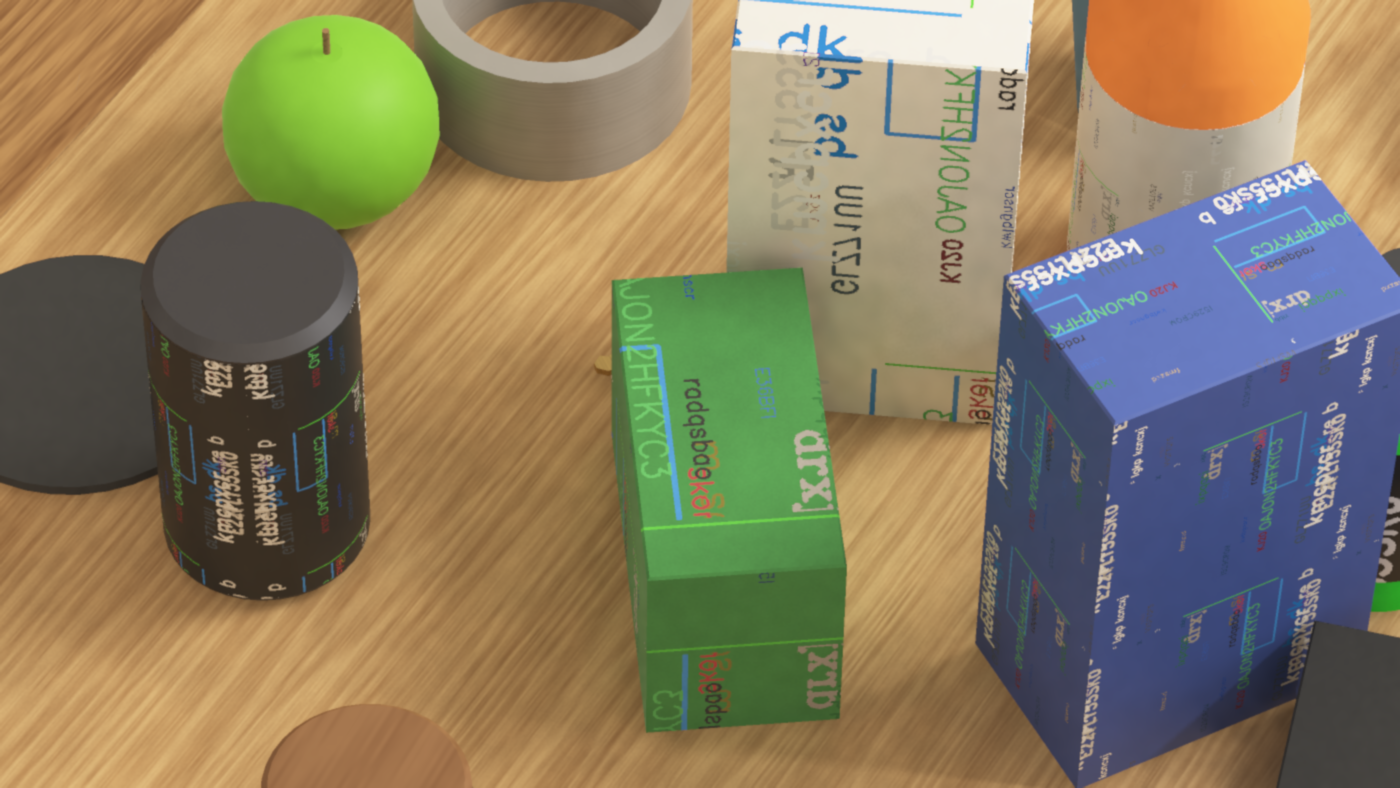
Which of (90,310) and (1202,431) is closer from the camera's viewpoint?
(1202,431)

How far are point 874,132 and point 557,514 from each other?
171 mm

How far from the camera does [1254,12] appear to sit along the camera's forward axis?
5.740 ft

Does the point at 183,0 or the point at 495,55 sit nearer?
the point at 495,55

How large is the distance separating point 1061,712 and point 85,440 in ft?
1.093

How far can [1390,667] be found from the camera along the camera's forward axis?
171.6 cm

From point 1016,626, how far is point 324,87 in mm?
298

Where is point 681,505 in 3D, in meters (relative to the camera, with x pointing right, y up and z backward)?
(-0.006, -0.034, -1.710)

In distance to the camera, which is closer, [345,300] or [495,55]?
[345,300]

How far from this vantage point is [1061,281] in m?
1.639

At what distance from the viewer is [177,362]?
170.1cm

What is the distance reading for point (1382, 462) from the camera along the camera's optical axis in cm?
168.7

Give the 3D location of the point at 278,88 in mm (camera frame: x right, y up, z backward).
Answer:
(-138, 100, -1842)

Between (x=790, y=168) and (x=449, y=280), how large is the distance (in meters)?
0.168

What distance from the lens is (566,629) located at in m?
1.776

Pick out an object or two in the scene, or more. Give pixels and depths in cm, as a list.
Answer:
- can (257, 399): 170.3 cm

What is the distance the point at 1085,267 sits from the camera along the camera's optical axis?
164.3 cm

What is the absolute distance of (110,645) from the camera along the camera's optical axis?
176.9 centimetres
